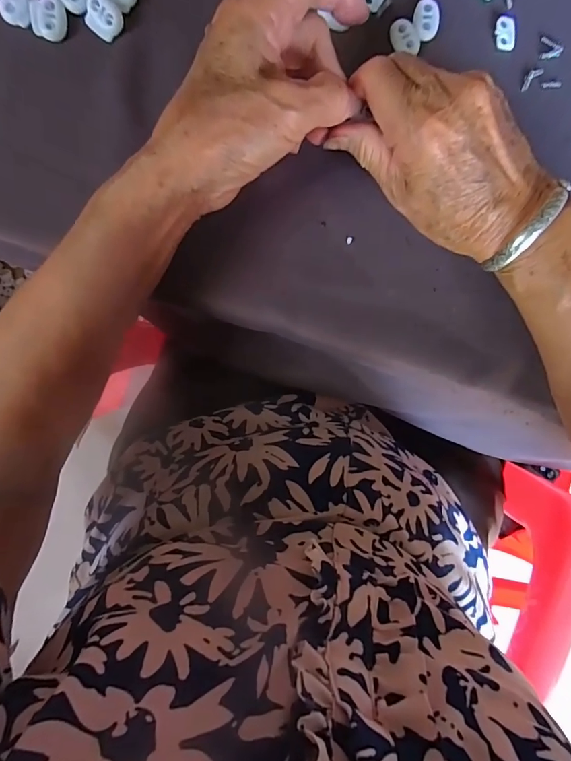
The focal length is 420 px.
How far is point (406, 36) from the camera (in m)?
0.26
